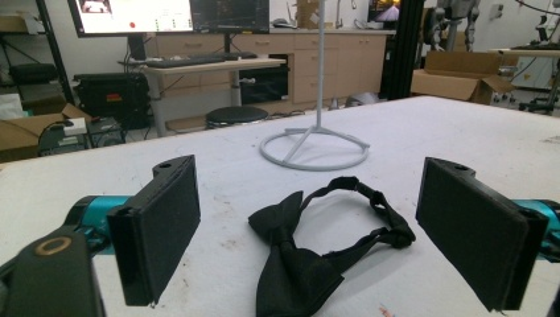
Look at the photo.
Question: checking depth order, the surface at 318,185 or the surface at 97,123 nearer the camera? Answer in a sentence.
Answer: The surface at 318,185 sits closer.

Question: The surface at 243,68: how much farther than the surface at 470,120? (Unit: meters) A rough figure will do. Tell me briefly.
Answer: Estimated 1.07 meters.

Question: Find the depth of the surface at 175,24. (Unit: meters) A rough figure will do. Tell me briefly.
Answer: Roughly 1.61 meters.

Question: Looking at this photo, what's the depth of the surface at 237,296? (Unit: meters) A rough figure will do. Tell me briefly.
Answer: About 0.16 meters from the camera.

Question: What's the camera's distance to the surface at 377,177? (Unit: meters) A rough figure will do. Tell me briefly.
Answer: Estimated at 0.30 meters.

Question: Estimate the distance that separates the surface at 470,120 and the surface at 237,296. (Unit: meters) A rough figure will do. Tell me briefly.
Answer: About 0.50 meters, straight-line.

